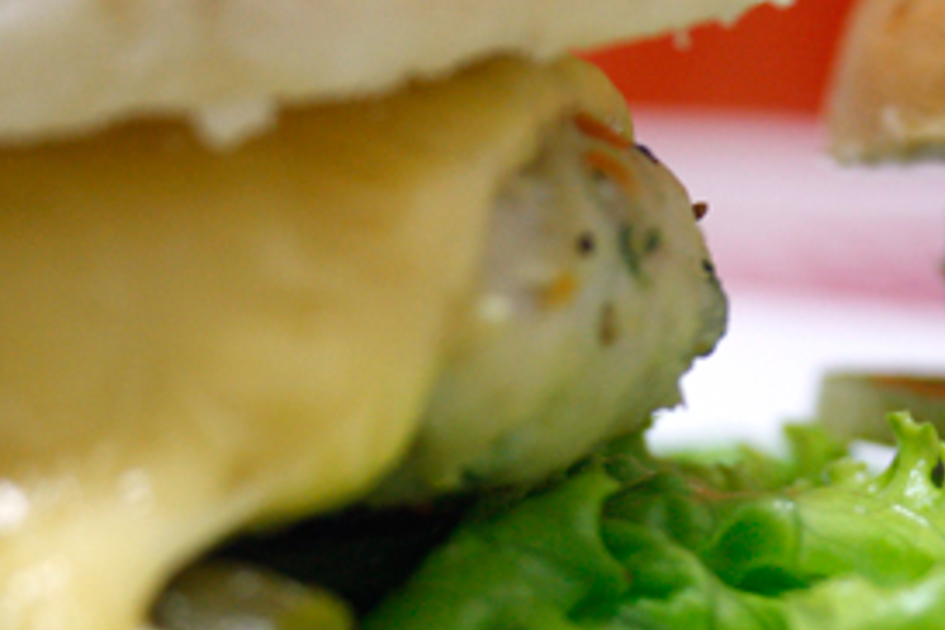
the chicken burger patty at pixel <569, 313> depth value ... 7.5 inches
